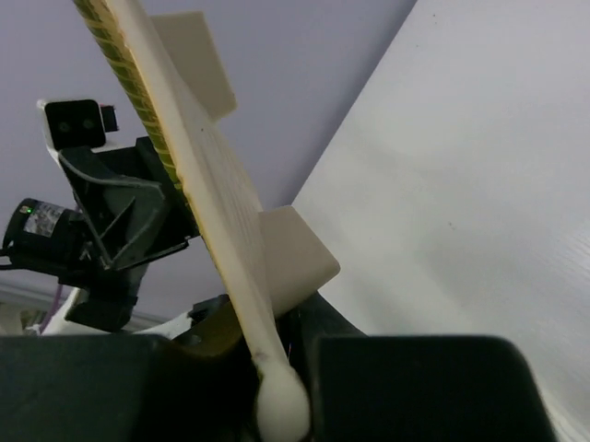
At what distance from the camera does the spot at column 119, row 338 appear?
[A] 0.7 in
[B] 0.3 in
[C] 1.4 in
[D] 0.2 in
[C] 1.4 in
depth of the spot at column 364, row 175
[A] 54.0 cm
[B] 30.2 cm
[A] 54.0 cm
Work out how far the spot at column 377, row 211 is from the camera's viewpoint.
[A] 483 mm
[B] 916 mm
[A] 483 mm
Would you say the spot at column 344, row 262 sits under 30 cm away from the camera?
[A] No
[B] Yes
[A] No
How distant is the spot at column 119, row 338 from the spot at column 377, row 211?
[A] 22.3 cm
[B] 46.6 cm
[B] 46.6 cm
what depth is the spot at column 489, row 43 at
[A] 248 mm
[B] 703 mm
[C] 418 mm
[C] 418 mm
